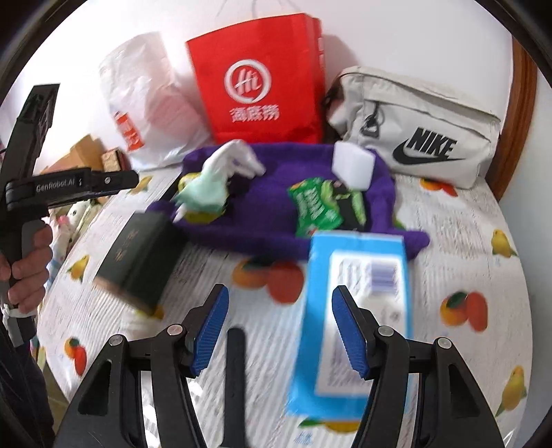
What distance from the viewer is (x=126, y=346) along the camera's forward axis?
0.188 feet

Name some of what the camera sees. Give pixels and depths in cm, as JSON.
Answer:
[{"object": "white sponge block", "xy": [354, 165], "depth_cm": 25.4}, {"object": "green snack packet", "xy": [317, 207], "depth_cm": 26.3}, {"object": "purple cloth", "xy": [276, 179], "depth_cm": 34.3}, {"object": "blue tissue pack", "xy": [319, 310], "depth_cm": 14.9}, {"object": "white Miniso plastic bag", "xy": [145, 100], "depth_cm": 28.1}, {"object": "grey Nike pouch", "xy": [421, 128], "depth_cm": 25.3}]

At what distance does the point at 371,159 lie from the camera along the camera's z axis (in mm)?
241

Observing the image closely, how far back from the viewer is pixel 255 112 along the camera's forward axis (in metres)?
0.341

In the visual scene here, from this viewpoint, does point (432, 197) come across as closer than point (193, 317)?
No

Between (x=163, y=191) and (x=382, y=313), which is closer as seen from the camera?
(x=382, y=313)

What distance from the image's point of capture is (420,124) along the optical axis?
9.87 inches

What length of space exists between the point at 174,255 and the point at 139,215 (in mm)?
75

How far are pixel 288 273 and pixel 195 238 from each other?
0.128m

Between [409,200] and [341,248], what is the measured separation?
0.651 ft

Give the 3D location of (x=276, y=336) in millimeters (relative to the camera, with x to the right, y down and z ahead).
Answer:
(-4, 101, 193)

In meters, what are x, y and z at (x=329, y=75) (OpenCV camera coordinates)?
(0.103, -0.336, 0.349)

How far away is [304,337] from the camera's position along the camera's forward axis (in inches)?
5.44

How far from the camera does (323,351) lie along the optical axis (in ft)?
0.422

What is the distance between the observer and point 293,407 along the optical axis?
107 mm

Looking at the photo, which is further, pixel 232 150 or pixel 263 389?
pixel 232 150

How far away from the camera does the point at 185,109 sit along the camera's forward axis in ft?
1.186

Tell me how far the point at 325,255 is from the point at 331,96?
34.6 cm
